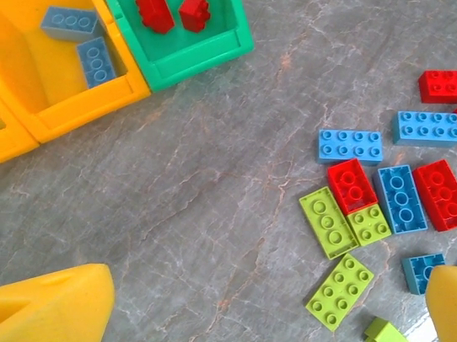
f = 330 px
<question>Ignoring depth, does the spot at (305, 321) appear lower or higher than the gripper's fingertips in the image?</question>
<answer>lower</answer>
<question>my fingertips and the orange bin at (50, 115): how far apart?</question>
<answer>31.8 centimeters</answer>
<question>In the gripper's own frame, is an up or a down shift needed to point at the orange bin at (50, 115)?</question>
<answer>down</answer>
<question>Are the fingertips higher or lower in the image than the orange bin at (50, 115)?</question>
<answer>lower</answer>
